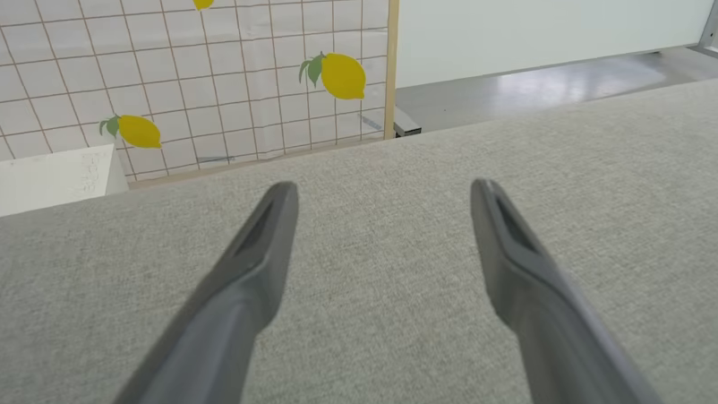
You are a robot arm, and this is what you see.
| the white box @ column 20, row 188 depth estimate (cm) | 58.2 |
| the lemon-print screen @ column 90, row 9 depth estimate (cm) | 55.1 |
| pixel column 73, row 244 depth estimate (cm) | 18.9 |
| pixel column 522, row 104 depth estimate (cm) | 109.6 |
